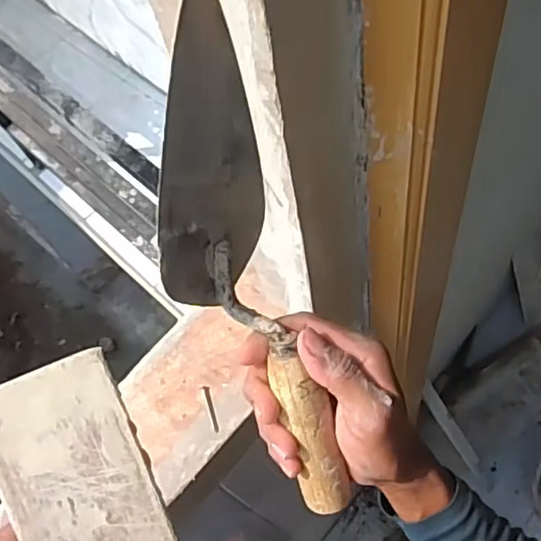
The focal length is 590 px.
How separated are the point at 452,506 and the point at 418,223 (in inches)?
8.69

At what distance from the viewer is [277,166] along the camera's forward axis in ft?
1.349

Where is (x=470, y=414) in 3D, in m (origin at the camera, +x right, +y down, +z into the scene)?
(0.521, 0.378, 1.462)

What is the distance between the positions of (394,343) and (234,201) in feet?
1.294

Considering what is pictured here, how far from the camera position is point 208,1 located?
0.281m

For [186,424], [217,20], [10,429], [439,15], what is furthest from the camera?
[186,424]

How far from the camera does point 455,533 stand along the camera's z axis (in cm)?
37.4

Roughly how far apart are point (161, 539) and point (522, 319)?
4.572 ft

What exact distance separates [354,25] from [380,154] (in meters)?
0.096

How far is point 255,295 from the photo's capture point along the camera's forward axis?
0.646 m

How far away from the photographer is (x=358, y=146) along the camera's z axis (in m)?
0.444

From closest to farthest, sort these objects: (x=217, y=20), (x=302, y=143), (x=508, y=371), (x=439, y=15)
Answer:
(x=217, y=20) < (x=439, y=15) < (x=302, y=143) < (x=508, y=371)

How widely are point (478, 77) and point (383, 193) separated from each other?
0.349 feet

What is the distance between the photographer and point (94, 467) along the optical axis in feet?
1.176

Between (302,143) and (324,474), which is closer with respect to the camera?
(324,474)

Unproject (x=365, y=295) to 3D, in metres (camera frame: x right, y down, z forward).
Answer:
(0.105, 0.030, 0.636)

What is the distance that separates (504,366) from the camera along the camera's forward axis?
60.83 inches

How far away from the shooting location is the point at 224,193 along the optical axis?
33.3 cm

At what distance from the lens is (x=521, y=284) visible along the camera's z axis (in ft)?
4.812

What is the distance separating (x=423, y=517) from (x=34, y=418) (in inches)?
10.06

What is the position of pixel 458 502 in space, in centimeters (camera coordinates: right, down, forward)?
(12.6, 15.6, 37.1)

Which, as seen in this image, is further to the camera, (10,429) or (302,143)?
(302,143)

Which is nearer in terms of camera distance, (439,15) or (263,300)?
(439,15)
